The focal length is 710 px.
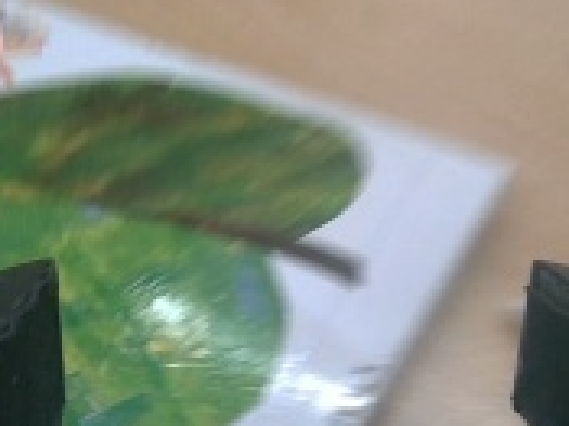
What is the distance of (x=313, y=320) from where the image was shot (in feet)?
0.44

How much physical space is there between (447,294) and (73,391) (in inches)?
3.13

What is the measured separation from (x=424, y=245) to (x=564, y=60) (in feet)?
0.24

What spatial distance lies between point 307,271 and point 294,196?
0.061 feet

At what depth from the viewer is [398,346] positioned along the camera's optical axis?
0.13 metres

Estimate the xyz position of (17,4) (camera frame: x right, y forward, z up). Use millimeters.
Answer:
(-78, 205, 61)

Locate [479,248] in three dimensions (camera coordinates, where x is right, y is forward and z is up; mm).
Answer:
(42, 156, -8)

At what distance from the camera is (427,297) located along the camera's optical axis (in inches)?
5.29

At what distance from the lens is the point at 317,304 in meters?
0.14

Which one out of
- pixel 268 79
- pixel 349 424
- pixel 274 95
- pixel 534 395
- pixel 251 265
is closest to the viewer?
pixel 534 395

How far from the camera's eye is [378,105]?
7.17 inches

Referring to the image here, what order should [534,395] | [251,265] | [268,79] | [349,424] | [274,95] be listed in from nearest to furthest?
[534,395] < [349,424] < [251,265] < [274,95] < [268,79]

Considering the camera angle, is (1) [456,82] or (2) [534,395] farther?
(1) [456,82]

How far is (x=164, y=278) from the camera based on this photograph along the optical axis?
0.14m

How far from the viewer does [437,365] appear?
143 millimetres

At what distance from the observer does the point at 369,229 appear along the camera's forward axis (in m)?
0.14

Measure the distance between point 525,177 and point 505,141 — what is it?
0.43 inches

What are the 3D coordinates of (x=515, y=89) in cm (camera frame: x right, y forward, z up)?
(5.6, 17.9, 3.0)

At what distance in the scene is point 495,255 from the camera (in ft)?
0.51

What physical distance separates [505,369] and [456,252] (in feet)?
0.08

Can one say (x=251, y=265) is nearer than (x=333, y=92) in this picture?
Yes

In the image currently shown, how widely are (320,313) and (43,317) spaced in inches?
2.43
